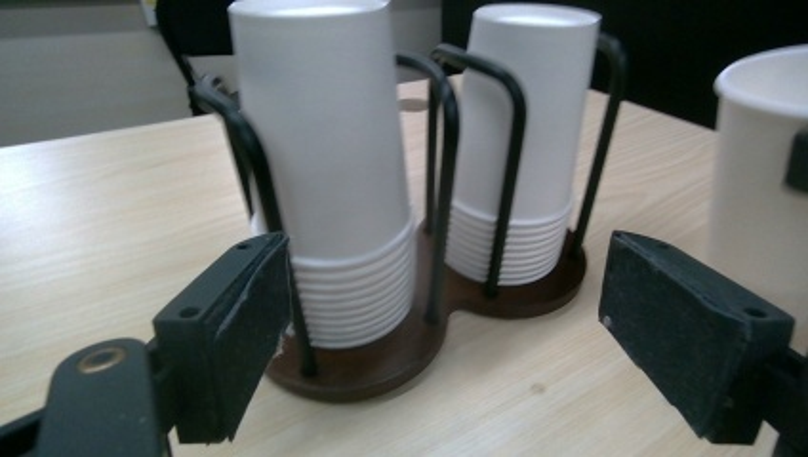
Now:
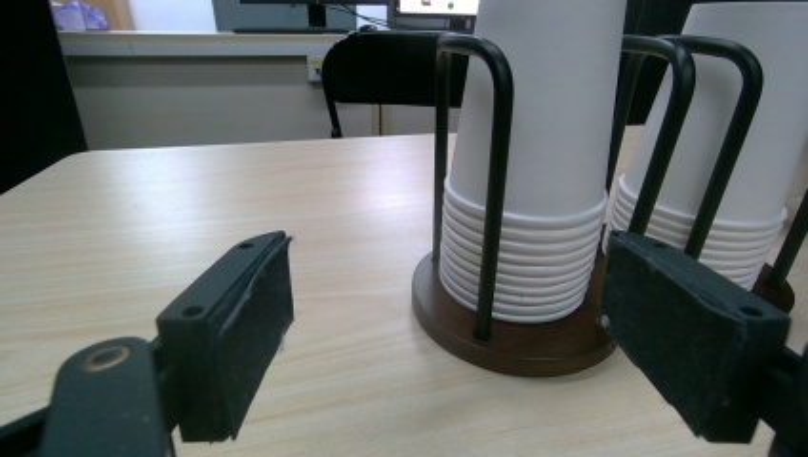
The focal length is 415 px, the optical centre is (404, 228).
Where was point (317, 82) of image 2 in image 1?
[155, 27]
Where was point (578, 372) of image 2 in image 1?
[404, 383]
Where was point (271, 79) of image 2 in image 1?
[97, 26]
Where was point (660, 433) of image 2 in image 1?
[467, 432]
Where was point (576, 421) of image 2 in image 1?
[397, 440]
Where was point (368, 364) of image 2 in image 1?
hidden
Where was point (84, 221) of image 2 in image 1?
out of view
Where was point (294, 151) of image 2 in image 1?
[119, 145]
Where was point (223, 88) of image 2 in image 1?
[31, 41]
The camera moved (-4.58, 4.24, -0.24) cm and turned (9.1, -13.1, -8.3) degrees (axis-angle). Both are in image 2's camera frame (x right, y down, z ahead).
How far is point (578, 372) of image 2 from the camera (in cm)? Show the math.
Match in image 1: (404, 383)
Lens distortion: small
Without the rotation = (404, 383) rotated by (-9.1, 13.1, 8.3) degrees = (474, 473)
Shift in x = 474 - 578 = -104 px
Pixels from centre = 474 - 404 = 70 px
Depth = (focal length * move right - pixels from centre * move ahead) / shift = (415 * (-4.58) - 70 * (-0.24)) / (-104) = (-1900.7 - (-16.8)) / (-104) = -1883.9 / (-104) = 18.1 cm
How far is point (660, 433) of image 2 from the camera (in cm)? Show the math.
Match in image 1: (467, 432)
Lens distortion: small
Without the rotation = (467, 432) rotated by (-9.1, 13.1, 8.3) degrees = (540, 553)
Shift in x = 540 - 660 = -120 px
Pixels from centre = 540 - 404 = 136 px
Depth = (focal length * move right - pixels from centre * move ahead) / shift = (415 * (-4.58) - 136 * (-0.24)) / (-120) = (-1900.7 - (-32.64)) / (-120) = -1868.06 / (-120) = 15.6 cm
